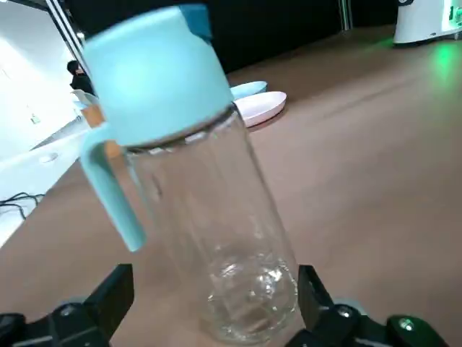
the lid horizontal side vs hand ... left
the jar separation from fingertips ... 0.018 metres
required vertical end effector shift to the lid, wrist frame ... up by 0.099 metres
